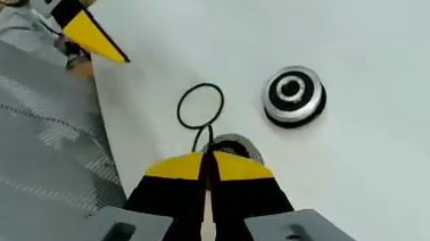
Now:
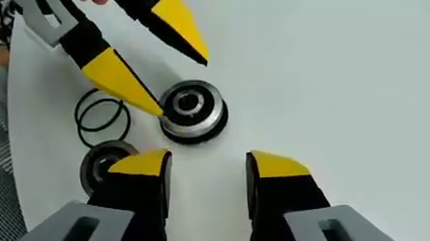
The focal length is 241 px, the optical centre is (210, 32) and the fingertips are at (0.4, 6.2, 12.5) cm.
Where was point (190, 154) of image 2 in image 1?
[295, 138]
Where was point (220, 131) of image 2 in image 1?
[319, 113]
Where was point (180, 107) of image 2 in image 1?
[283, 93]
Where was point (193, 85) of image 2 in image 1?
[293, 71]
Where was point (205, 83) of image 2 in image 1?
[303, 68]
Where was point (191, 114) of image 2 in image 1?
[294, 99]
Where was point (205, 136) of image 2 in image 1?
[307, 119]
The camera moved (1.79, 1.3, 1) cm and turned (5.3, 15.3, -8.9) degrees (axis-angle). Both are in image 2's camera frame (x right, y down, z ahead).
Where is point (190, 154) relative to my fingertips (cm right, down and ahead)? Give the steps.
Same point in image 1: (295, 138)
Lens distortion: too large to triangulate
Depth ≈ 13.4 cm
Right of the camera ≈ -1.2 cm
Down from the camera ≈ 7.5 cm
From the fingertips = (right, down, depth) − fingertips = (-1.2, 7.5, 13.4) − (0.4, 6.2, 12.5) = (-1.6, 1.3, 0.9) cm
Between the fingers? maybe
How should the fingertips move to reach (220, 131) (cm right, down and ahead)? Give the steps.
Same point in image 1: (319, 113)
Lens distortion: too large to triangulate
Depth ≈ 13.7 cm
Right of the camera ≈ 0.6 cm
Down from the camera ≈ 6.0 cm
From the fingertips = (right, down, depth) − fingertips = (0.6, 6.0, 13.7) − (0.4, 6.2, 12.5) = (0.2, -0.2, 1.2) cm
Between the fingers? maybe
